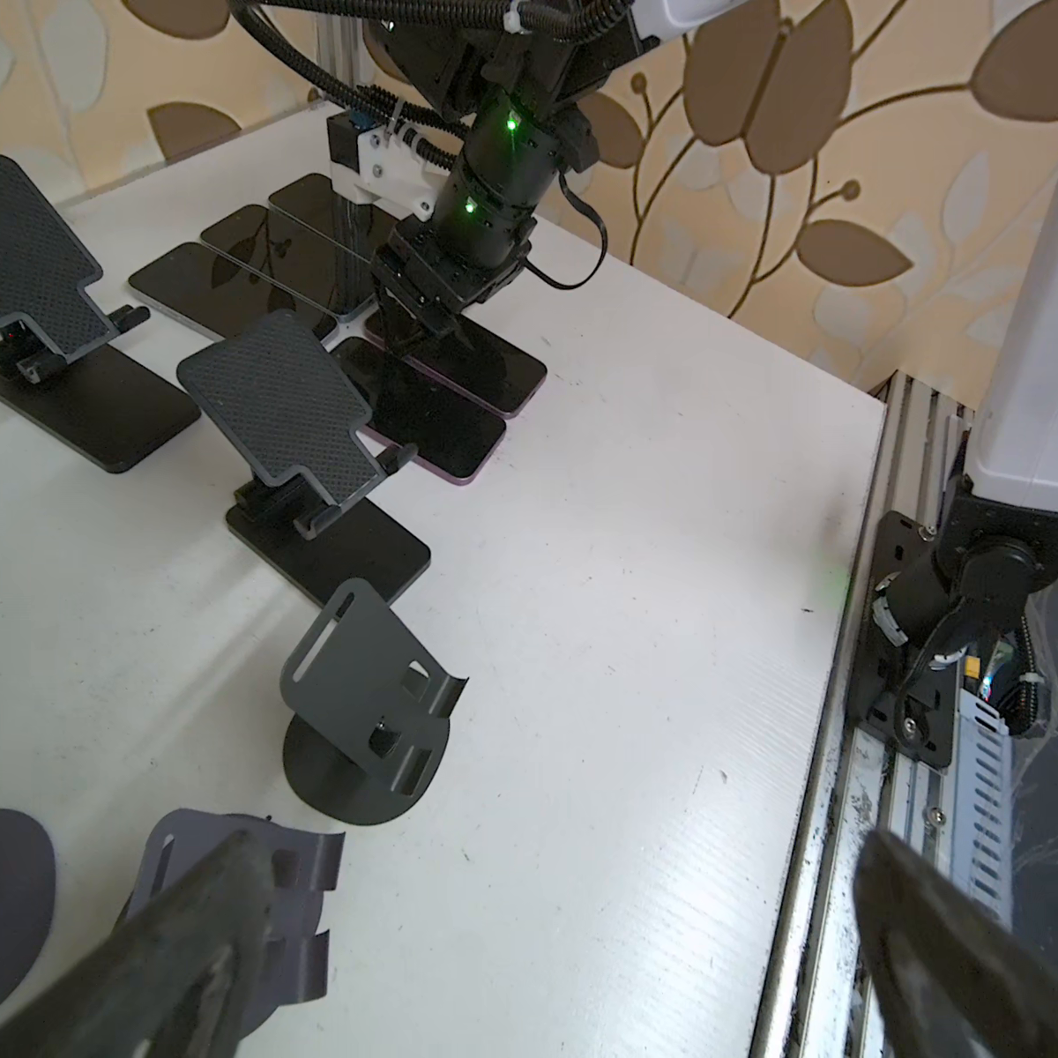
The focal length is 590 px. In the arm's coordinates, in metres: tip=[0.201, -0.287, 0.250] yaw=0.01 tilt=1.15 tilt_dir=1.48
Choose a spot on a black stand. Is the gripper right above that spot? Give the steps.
Black stand: pixel (369, 696)
Where the gripper would land: (453, 977)
Gap right in the image ~ -0.052 m
Gap up in the image ~ 0.092 m
Image right, in the arm's axes = (cos(yaw), sin(yaw)) = (cos(0.01), sin(0.01)) = (1.000, 0.010)
Image up, in the arm's axes = (-sin(yaw), cos(yaw)) = (-0.010, 1.000)
Move = gap right * image right + gap up * image up = -0.052 * (1.000, 0.010) + 0.092 * (-0.010, 1.000) = (-0.053, 0.091) m
New position = tip + move = (0.201, -0.287) + (-0.053, 0.091) = (0.148, -0.196) m
Distance to move = sqrt((-0.053)**2 + 0.091**2) = 0.105 m
Lined up (within 0.02 m)? 0.105 >= 0.02, so no
